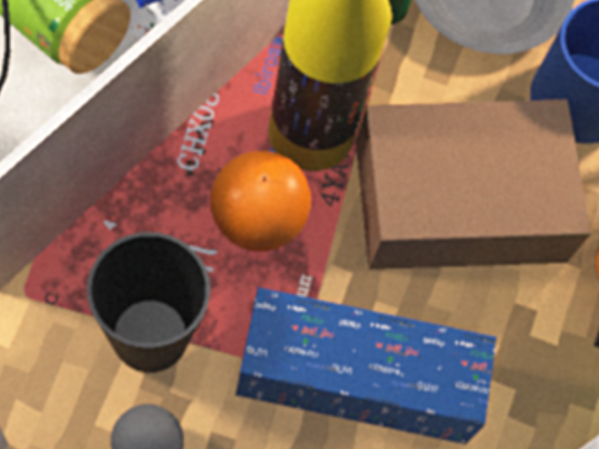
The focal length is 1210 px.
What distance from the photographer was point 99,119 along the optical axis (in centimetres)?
91.3

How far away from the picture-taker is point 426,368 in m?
0.928

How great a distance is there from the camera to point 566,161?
1014 millimetres

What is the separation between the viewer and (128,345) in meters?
0.870

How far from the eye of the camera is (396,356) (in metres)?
0.930

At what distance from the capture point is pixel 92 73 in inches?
42.21

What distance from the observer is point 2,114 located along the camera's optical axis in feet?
3.435

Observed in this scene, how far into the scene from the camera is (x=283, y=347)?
3.028 ft

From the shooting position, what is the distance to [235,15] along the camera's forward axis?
3.257ft

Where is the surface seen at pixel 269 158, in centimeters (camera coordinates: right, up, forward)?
(-2.4, 5.3, 98.0)
